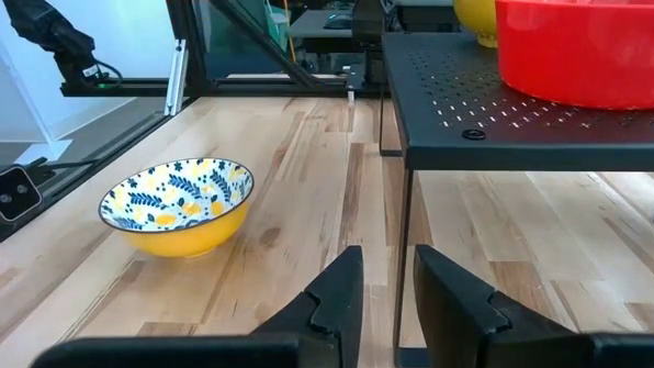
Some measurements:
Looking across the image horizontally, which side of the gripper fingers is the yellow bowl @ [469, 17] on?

right

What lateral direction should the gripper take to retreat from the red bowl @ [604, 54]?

left

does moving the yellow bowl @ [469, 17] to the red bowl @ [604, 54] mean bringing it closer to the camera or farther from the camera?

closer

